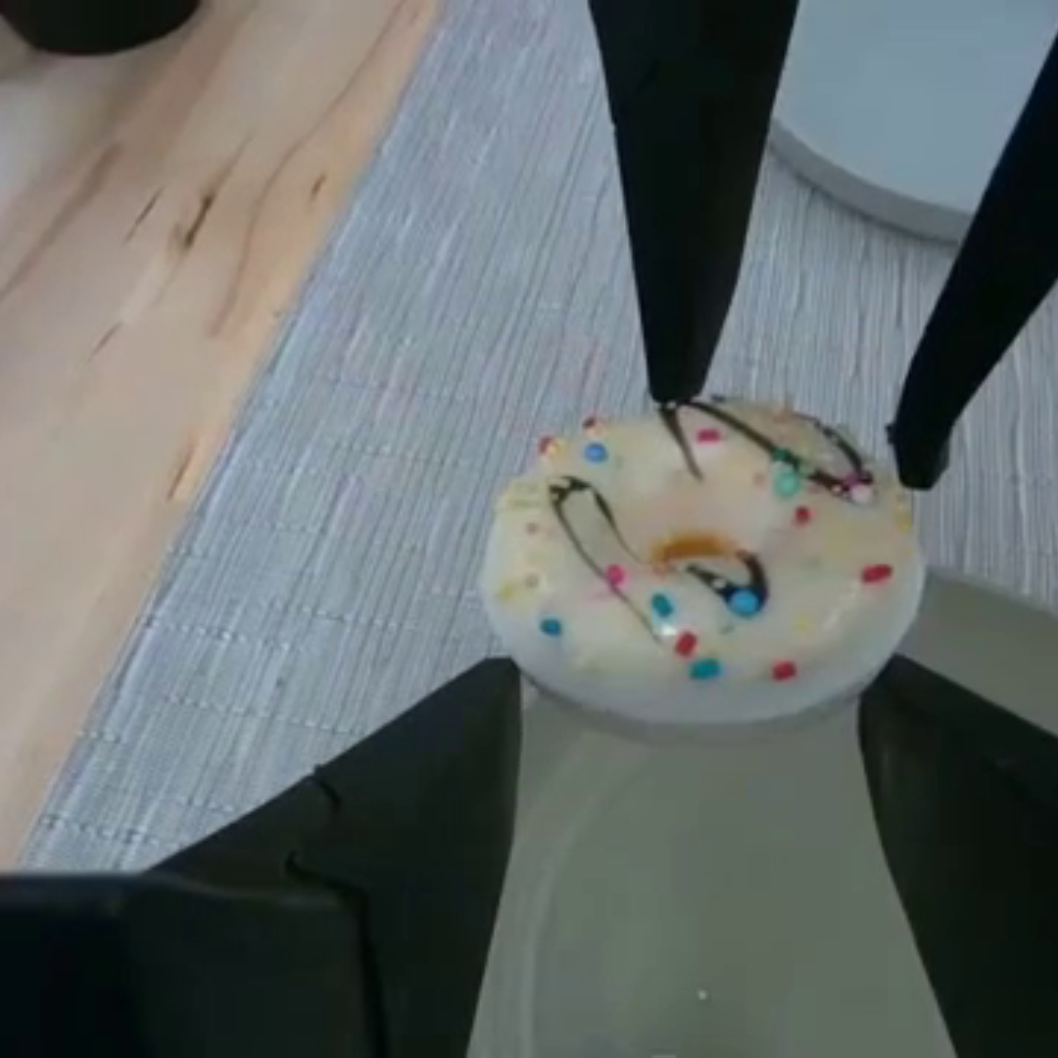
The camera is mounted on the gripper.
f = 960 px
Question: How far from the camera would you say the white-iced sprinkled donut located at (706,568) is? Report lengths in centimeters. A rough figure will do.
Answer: Its depth is about 10 centimeters.

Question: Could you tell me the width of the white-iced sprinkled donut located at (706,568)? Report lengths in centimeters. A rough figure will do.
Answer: Just about 5 centimeters.

